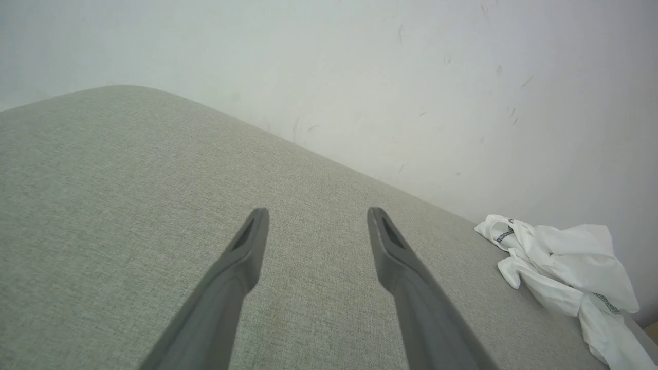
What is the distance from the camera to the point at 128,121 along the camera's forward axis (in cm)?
29.6

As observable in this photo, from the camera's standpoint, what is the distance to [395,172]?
59.9 cm

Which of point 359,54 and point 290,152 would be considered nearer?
point 290,152

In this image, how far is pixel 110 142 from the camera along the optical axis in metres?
0.251

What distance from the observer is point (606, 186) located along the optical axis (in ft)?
1.844

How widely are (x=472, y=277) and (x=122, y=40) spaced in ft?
2.450

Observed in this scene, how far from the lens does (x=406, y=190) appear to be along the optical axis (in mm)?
619

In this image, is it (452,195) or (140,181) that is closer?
(140,181)

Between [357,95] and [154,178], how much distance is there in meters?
0.399

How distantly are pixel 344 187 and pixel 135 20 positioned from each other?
531mm

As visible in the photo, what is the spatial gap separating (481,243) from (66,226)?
1.575 ft

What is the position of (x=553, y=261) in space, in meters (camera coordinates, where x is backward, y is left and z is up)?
(-0.339, -0.315, -0.113)

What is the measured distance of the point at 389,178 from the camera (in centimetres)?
60.6

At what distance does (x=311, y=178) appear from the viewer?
0.339 metres

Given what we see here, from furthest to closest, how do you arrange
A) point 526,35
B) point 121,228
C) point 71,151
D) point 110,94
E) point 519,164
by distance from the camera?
point 519,164 > point 526,35 > point 110,94 > point 71,151 > point 121,228

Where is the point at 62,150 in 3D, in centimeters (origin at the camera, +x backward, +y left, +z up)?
(-22.0, 24.1, 2.8)

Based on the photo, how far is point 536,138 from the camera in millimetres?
521

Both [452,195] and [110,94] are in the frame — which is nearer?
[110,94]

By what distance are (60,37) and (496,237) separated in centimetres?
94.4

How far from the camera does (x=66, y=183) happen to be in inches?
7.56

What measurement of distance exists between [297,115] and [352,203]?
0.978 ft

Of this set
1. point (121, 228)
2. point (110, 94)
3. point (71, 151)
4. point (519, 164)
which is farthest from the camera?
point (519, 164)

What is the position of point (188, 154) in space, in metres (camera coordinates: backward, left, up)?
(-0.279, 0.153, 0.028)
